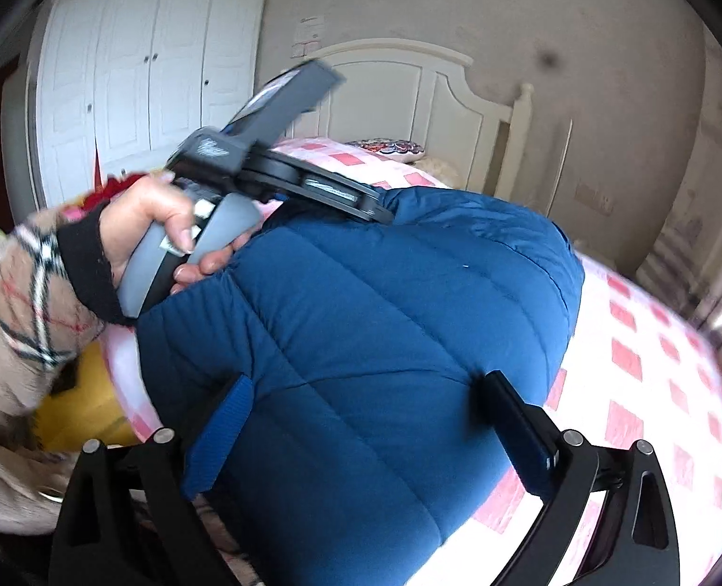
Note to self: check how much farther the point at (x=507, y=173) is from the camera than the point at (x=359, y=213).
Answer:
about 81.3 cm
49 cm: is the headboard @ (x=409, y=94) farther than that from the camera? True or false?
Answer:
true
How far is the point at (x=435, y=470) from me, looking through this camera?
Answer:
about 8.6 cm
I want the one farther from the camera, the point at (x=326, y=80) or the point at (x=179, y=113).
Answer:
the point at (x=179, y=113)
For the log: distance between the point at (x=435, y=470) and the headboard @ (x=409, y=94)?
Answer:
about 139.9 cm
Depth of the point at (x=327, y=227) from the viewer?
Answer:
about 17.6 cm
